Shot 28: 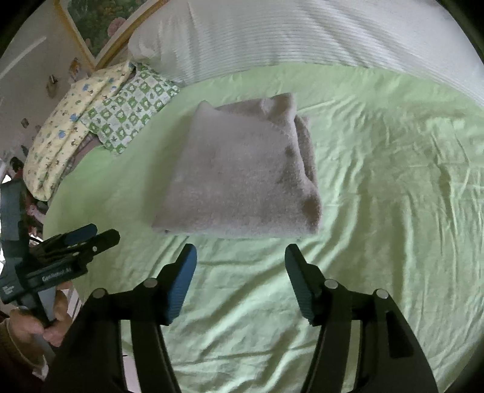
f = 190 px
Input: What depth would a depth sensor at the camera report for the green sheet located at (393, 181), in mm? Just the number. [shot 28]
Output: 201
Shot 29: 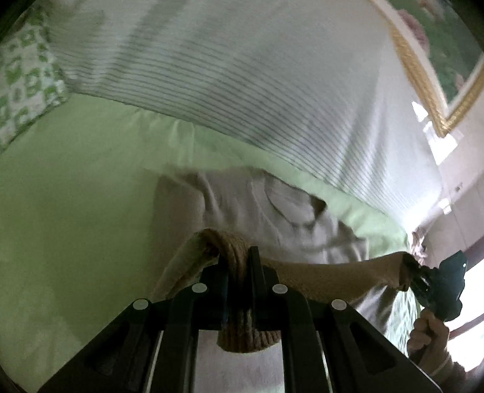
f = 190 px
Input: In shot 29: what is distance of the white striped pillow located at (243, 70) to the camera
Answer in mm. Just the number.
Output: 235
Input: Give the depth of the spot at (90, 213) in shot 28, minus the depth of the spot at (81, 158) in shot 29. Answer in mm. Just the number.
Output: 215
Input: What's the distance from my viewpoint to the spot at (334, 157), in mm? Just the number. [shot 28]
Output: 264
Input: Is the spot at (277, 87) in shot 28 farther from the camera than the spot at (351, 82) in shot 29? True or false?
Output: True
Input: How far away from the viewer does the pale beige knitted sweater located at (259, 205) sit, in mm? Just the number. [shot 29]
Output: 294
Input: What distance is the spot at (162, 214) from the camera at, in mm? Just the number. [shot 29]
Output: 239
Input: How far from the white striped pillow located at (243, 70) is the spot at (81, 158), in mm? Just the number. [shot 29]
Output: 271
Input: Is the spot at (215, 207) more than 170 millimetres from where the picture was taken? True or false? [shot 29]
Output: True
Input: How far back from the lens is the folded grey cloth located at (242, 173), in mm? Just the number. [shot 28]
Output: 226
